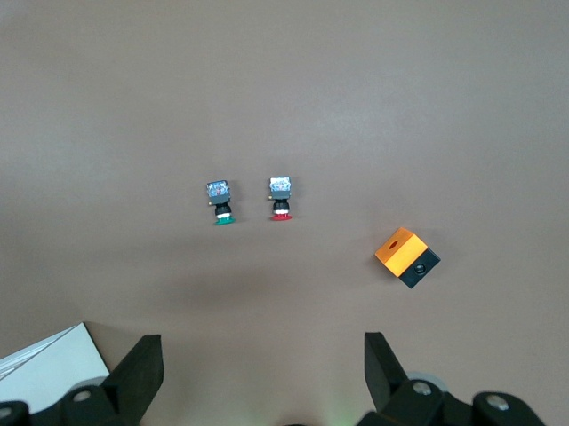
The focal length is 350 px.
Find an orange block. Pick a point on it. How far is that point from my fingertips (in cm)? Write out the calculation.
Where the fingertips would meet: pixel (263, 339), depth ≈ 16.4 cm
Orange block: pixel (404, 246), depth ≈ 57.1 cm
Ahead = object depth − fingertip depth = 57.1 − 16.4 = 40.7 cm
Right of the fingertips ≈ 20.6 cm
Down from the fingertips ≈ -0.7 cm
Total distance = √(ahead² + right² + down²) = √(40.7² + 20.6² + (-0.7)²) = 45.6 cm
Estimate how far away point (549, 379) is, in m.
0.677
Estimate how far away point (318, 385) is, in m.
0.694
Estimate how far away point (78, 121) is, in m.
0.631
